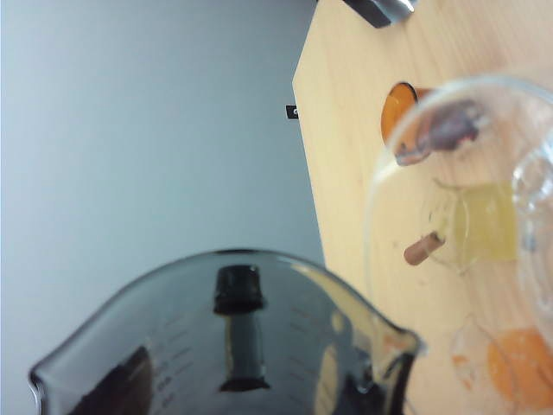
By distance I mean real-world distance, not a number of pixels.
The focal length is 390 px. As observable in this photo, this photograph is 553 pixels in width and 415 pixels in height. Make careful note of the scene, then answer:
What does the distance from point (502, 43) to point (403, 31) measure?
0.150 m

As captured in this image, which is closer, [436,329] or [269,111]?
[436,329]

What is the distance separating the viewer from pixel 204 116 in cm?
199.1

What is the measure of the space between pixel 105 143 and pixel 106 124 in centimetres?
10.4

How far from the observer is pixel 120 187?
169.7 centimetres

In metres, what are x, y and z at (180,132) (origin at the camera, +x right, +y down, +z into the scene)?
(-0.503, -0.368, 1.905)

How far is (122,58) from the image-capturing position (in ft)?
6.368

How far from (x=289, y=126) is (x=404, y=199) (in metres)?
1.760

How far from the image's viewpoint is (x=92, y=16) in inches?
77.03

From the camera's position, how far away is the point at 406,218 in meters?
0.435

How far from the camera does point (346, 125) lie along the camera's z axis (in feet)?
1.906

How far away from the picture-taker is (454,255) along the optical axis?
0.358 meters

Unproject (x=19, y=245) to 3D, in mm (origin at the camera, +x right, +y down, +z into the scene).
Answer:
(-993, 140, 1480)

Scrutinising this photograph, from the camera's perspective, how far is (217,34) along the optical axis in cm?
222.7

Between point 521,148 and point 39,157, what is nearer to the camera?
point 521,148

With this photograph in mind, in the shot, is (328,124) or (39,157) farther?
(39,157)

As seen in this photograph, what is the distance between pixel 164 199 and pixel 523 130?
5.304 ft

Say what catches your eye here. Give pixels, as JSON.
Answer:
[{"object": "measuring cup", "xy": [259, 347]}]
